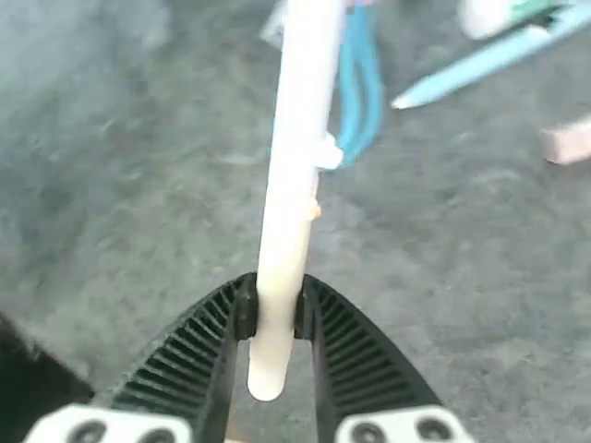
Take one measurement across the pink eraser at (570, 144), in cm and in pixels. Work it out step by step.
Actual size: about 2.0 cm
Edge pixels: (563, 125), (576, 161)
Size in the image = sqrt((576 - 563)^2 + (161 - 125)^2) = 38 px
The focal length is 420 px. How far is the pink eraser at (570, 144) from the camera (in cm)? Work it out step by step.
Distance = focal length * actual size / size in the image = 420 * 2.0 / 38 = 22.1 cm
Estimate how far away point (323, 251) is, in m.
0.232
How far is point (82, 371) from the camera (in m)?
0.251
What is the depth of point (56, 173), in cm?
21.6
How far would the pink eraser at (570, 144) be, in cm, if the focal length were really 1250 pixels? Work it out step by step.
Distance = focal length * actual size / size in the image = 1250 * 2.0 / 38 = 65.8 cm
